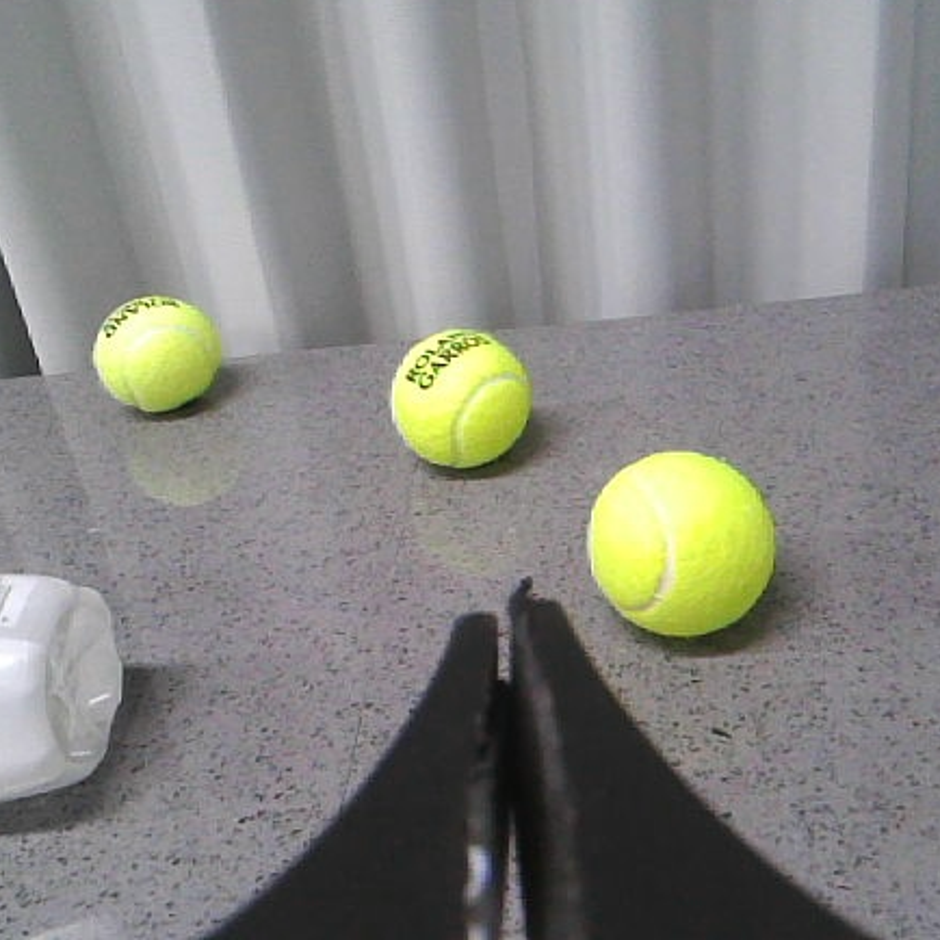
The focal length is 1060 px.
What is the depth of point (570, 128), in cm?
65.3
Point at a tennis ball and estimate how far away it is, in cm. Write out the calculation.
Location: (679, 523)
Edge pixels: (588, 544), (774, 544)
Span in the image = 774 - 588 = 186 px
Physical span ≈ 6.6 cm
Depth = focal length · physical span / span in the image = 1060 · 6.6 / 186 = 37.6 cm
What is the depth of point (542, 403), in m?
0.583
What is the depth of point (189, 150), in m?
0.651
